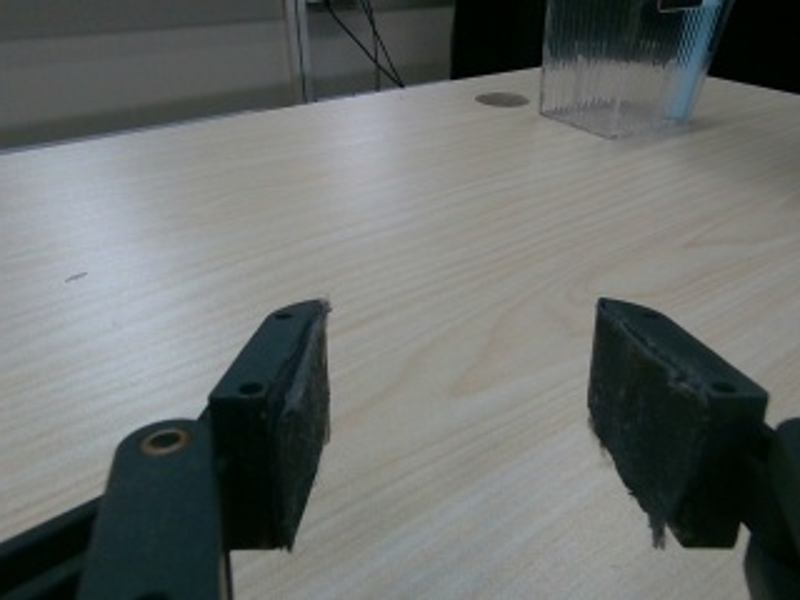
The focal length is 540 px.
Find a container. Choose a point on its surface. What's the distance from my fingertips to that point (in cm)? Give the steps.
Where the fingertips would meet: pixel (464, 336), depth ~ 11.4 cm
Container: pixel (623, 61), depth ~ 36.9 cm
Ahead = object depth - fingertip depth = 36.9 - 11.4 = 25.5 cm
Right of the fingertips ~ 13.1 cm
Down from the fingertips ~ -17.1 cm
Straight-line distance = sqrt(ahead**2 + right**2 + down**2) = sqrt(25.5**2 + 13.1**2 + (-17.1)**2) = 33.4 cm
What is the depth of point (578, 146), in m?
0.395
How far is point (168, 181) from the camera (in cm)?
32.5
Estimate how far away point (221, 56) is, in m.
1.502
